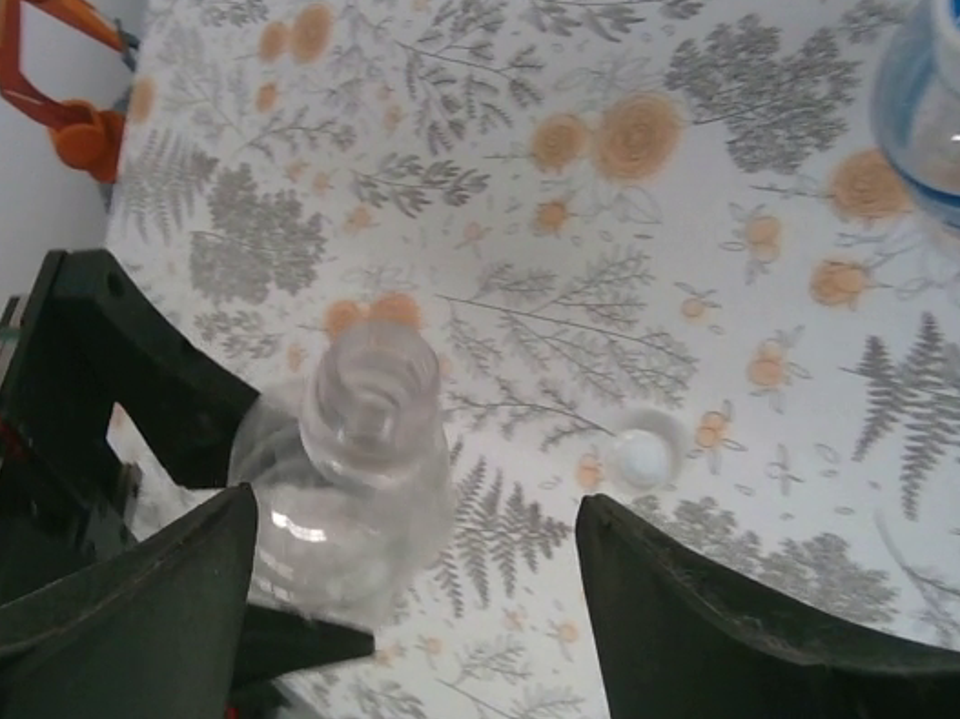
Of the two upright gridlines in a rule-of-thirds overlay, which one, left or right, is more distant from the blue bottle at column 937, row 111? -> left
Would lifting the blue bottle at column 937, row 111 straight up in the picture leave it on the right side of the image? -> yes
